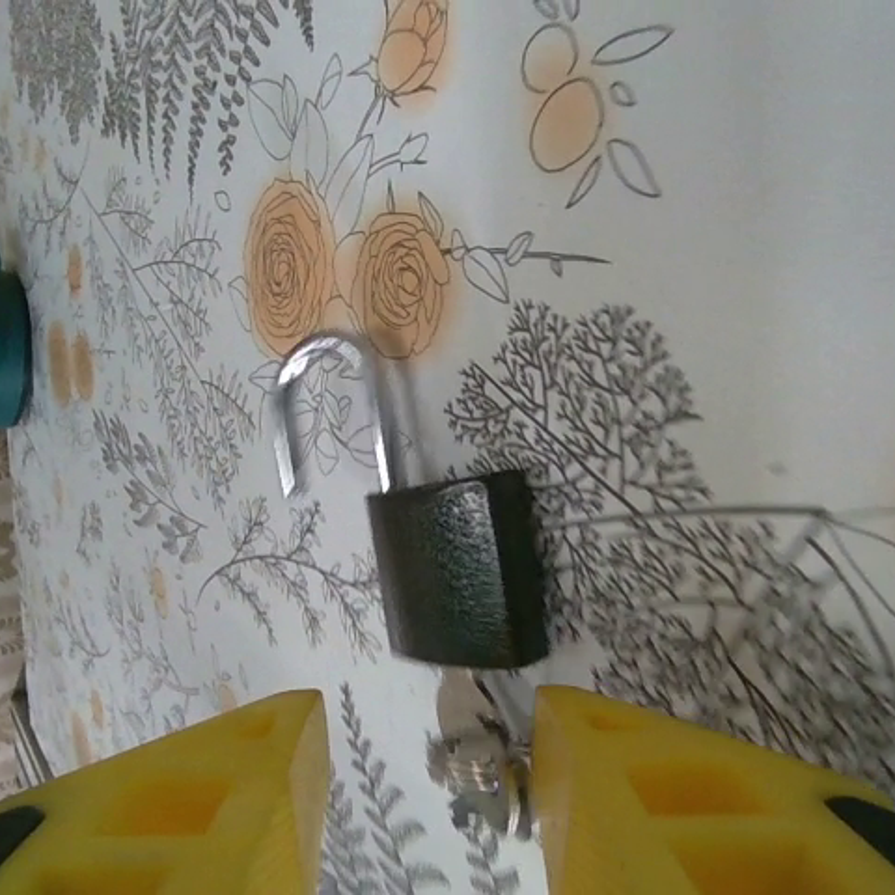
Give the fingertip-relative position of the padlock at (455, 541), gripper frame. Measure in centimetres. Reply in plain English.

0.4 centimeters to the right, 1.3 centimeters up and 2.2 centimeters forward to reach the padlock at (455, 541).

